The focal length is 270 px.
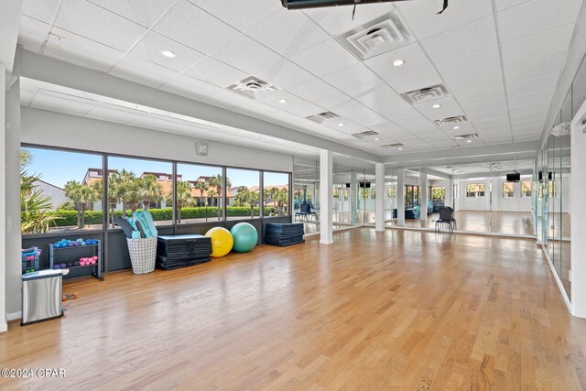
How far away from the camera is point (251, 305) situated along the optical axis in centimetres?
352

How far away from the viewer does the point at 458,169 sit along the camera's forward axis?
49.2ft

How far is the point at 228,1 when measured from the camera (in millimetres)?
2350

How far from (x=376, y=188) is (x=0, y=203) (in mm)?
10674

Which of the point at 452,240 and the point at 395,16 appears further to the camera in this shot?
the point at 452,240

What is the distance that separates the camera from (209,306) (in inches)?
138

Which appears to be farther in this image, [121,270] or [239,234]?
[239,234]

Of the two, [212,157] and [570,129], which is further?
[212,157]

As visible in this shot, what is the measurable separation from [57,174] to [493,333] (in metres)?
6.91

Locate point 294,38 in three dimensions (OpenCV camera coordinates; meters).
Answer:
(0.01, -1.68, 2.89)

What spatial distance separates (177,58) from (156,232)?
3.45 metres

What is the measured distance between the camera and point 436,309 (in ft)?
11.0

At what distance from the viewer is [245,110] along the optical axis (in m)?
5.23

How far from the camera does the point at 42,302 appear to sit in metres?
3.10

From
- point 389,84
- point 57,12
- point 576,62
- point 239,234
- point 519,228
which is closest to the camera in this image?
point 57,12

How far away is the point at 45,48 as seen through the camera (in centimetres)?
305

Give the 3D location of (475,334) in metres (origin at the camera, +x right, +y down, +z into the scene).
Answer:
(1.84, 1.40, 2.73)

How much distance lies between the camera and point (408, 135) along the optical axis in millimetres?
7551

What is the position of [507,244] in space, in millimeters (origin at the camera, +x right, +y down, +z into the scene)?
(6276, 1419, 7906)

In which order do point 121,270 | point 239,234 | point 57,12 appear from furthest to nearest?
point 239,234 → point 121,270 → point 57,12

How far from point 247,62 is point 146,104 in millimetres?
1780

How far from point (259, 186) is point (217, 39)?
5.67m

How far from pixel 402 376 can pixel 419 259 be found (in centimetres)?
441
